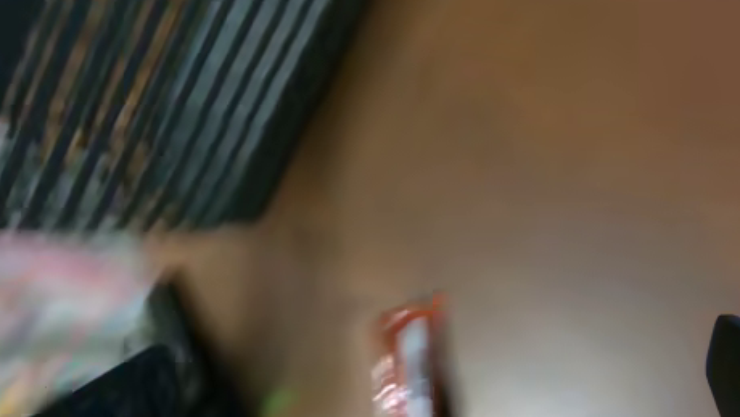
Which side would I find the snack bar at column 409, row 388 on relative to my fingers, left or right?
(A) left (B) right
(A) left

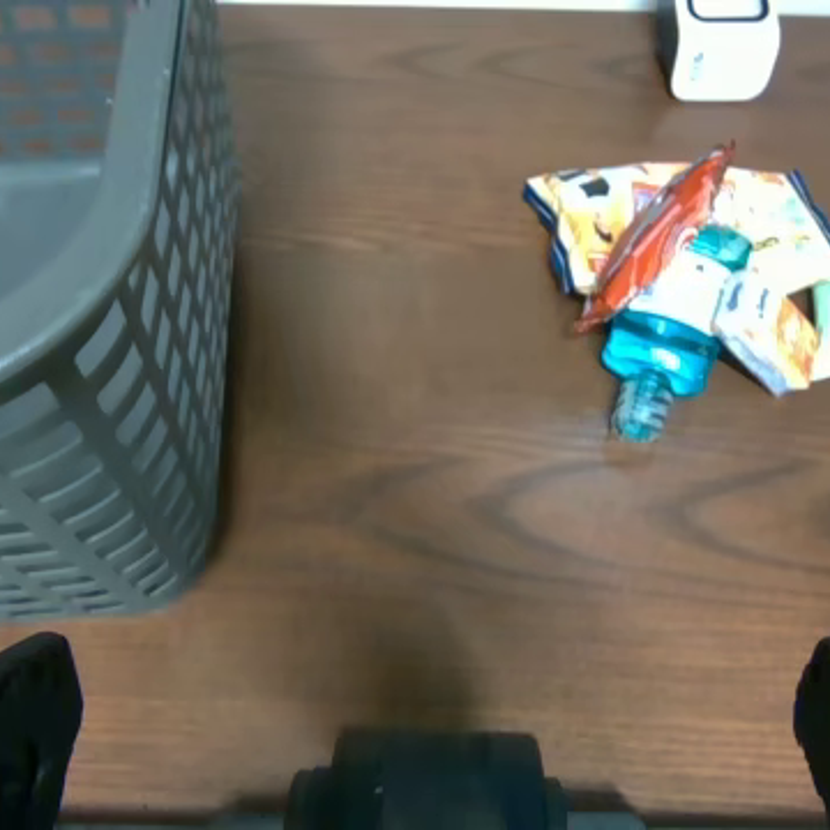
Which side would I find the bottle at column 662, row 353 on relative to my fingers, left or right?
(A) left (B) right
(B) right

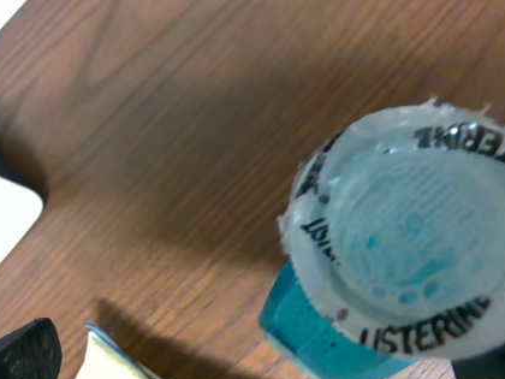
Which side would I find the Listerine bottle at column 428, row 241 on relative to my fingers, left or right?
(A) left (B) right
(B) right

